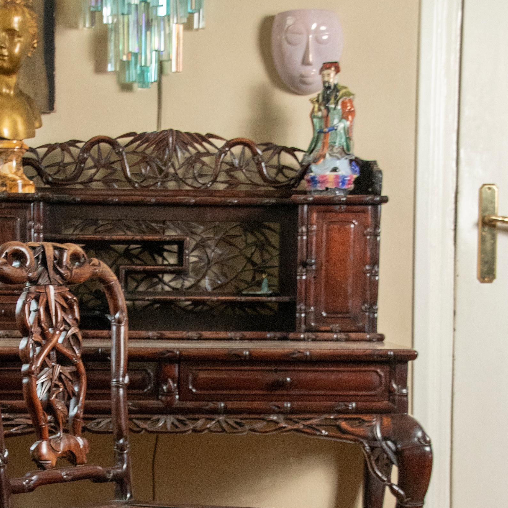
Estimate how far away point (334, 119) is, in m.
2.383
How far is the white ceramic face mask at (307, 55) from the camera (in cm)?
248.0
